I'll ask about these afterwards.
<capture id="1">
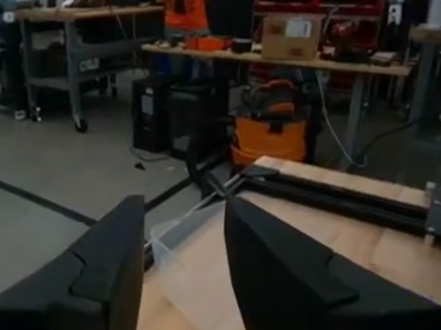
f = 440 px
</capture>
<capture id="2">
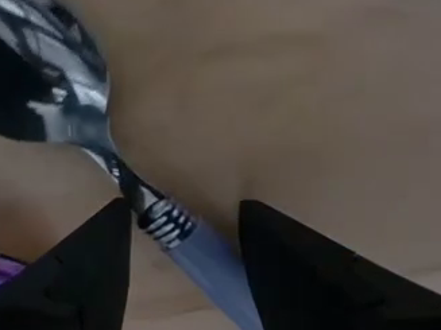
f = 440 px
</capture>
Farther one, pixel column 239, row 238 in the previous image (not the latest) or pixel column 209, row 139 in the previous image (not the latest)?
pixel column 209, row 139 in the previous image (not the latest)
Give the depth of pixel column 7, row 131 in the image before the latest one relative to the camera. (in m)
3.48 m
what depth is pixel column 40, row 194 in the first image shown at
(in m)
2.50 m
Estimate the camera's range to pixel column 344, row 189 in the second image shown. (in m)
0.11 m
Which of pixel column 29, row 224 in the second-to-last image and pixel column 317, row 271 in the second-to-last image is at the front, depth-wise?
pixel column 317, row 271 in the second-to-last image
